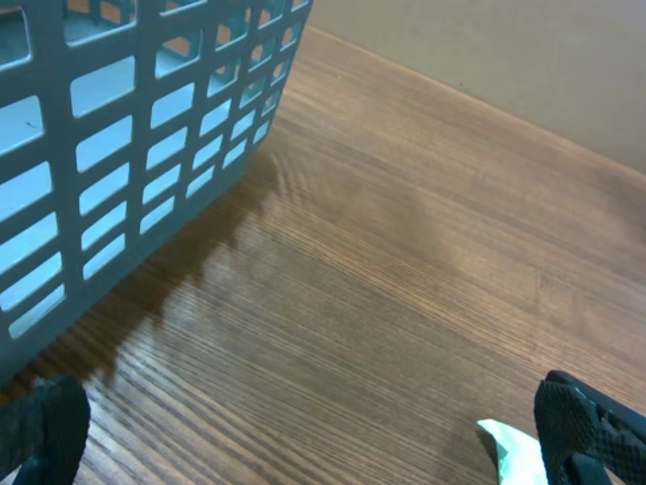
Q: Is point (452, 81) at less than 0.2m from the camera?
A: No
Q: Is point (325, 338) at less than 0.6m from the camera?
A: Yes
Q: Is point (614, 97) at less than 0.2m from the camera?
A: No
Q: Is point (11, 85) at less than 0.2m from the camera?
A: Yes
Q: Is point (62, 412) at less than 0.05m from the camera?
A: No
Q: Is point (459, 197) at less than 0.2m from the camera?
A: No
